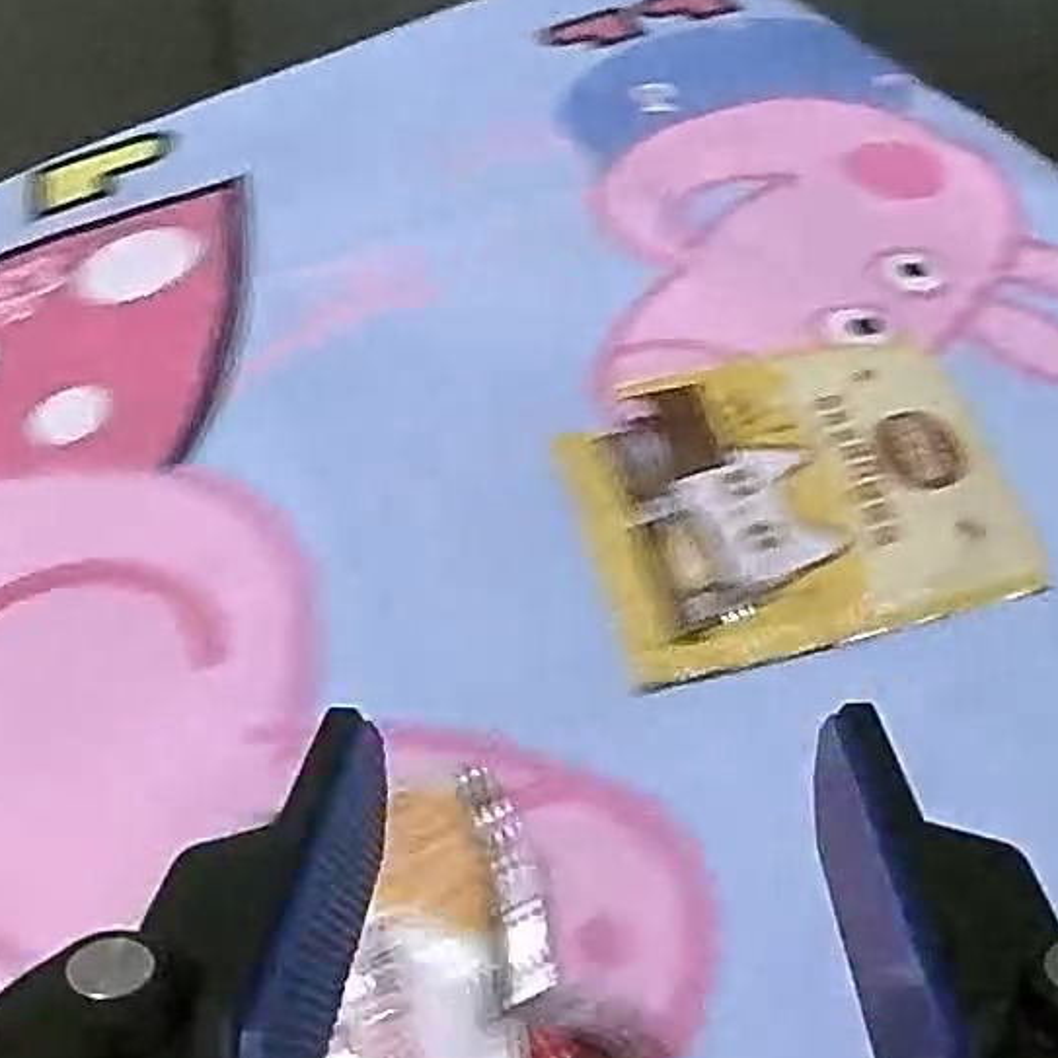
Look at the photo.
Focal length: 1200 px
gripper aperture needed for the yellow packet?
(A) 2.3 centimetres
(B) 4.7 centimetres
(C) 9.7 centimetres
Answer:
(C) 9.7 centimetres
Report the depth value at the yellow packet.
(A) 26.5 centimetres
(B) 17.7 centimetres
Answer:
(A) 26.5 centimetres
